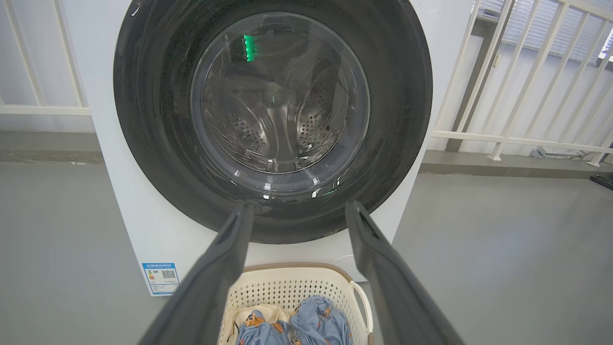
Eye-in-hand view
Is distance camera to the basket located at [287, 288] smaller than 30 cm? No
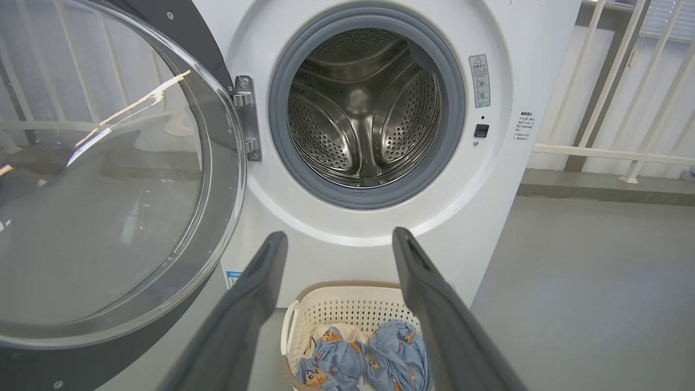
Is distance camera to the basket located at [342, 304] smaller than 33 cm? No
